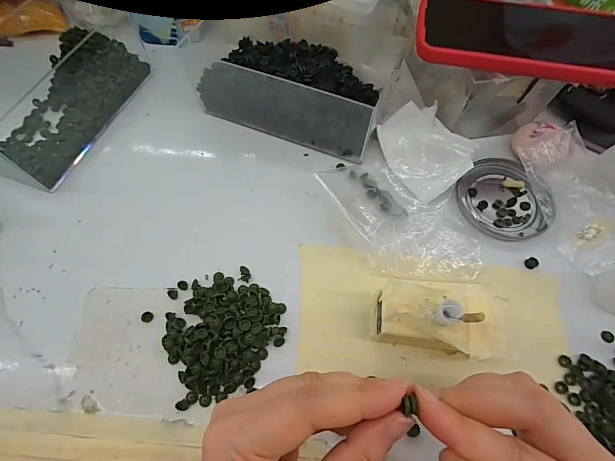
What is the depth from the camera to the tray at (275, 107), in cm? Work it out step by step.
Edges: (203, 68), (372, 124)
Real size parallel to the image plane ≈ 16.9 cm
Size in pixels = √((372 − 203)² + (124 − 68)²) = 178 px
Focal length ≈ 330 px
Depth = focal length × real size / size in pixels = 330 × 16.9 / 178 = 31.3 cm
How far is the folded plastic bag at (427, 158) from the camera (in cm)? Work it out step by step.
Edges: (392, 115), (455, 183)
Real size parallel to the image plane ≈ 8.3 cm
Size in pixels = √((455 − 392)² + (183 − 115)²) = 93 px
Depth = focal length × real size / size in pixels = 330 × 8.3 / 93 = 29.5 cm
